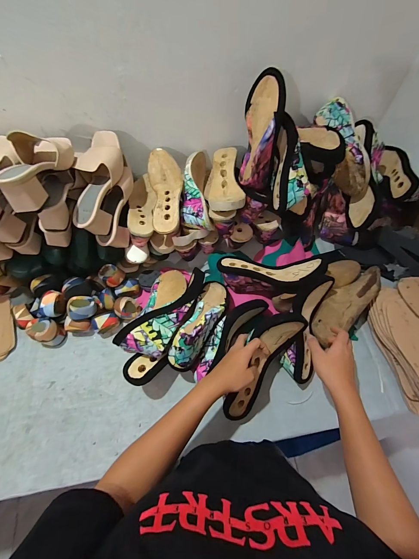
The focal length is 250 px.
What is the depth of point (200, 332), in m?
0.516
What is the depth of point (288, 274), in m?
0.564
